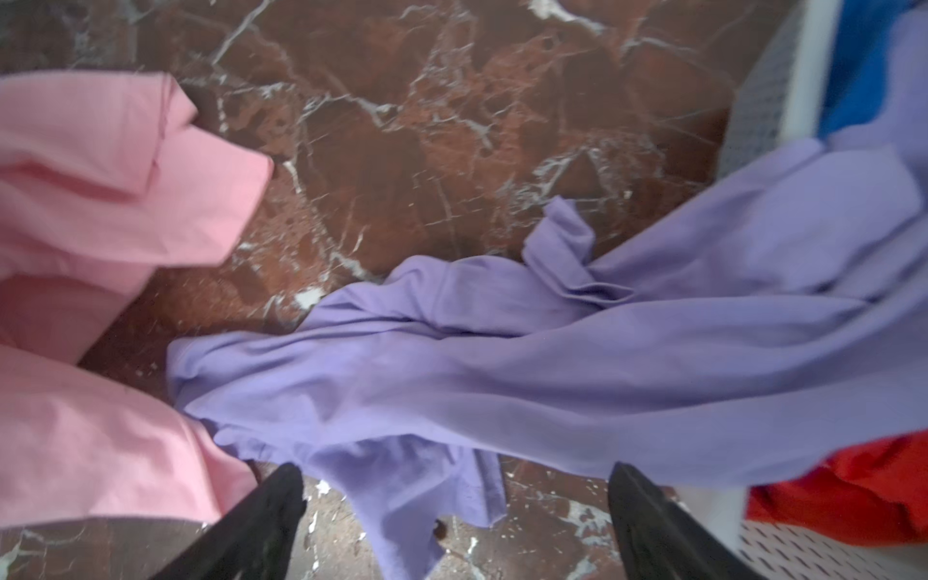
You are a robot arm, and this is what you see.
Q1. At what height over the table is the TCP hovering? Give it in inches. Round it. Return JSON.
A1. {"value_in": 6}

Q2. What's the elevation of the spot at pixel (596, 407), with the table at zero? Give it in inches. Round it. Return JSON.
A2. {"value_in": 4}

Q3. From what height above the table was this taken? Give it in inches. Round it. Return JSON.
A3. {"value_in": 9}

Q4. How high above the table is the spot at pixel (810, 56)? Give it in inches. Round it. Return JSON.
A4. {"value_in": 4}

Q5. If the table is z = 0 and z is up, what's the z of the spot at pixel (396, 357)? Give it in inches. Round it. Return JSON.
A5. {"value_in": 2}

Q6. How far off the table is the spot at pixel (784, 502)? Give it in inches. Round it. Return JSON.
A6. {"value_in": 1}

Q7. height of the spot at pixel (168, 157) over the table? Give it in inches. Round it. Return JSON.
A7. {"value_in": 0}

